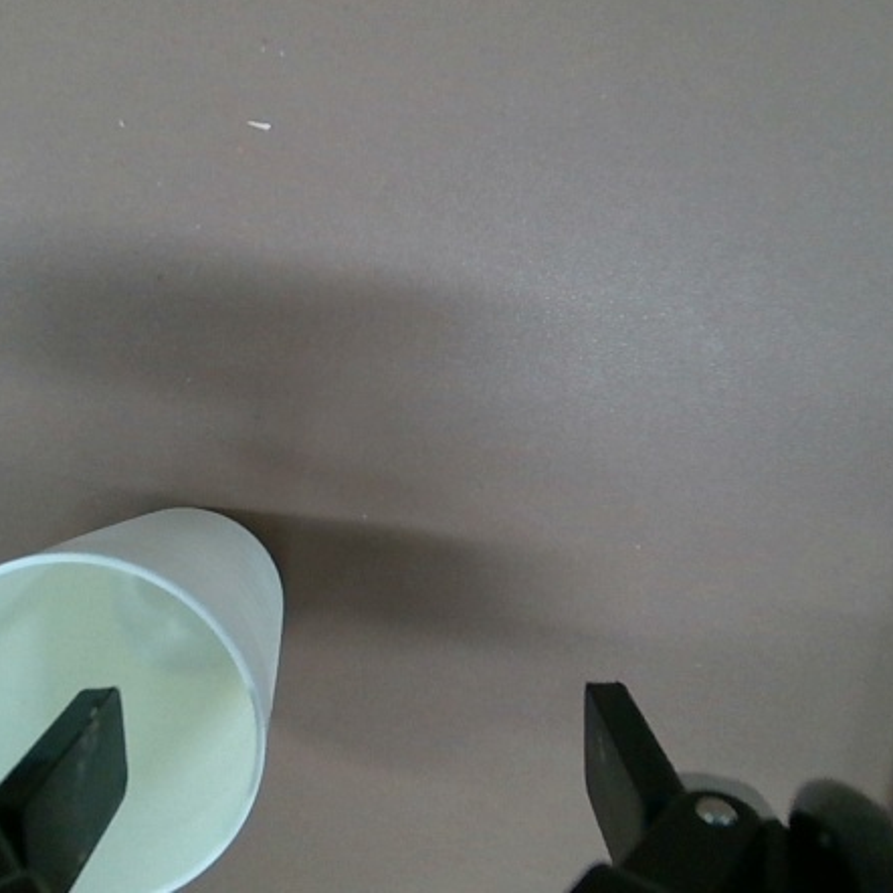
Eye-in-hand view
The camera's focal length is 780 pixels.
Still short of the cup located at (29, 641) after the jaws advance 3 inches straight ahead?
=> No
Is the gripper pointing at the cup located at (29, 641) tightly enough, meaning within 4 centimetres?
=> No
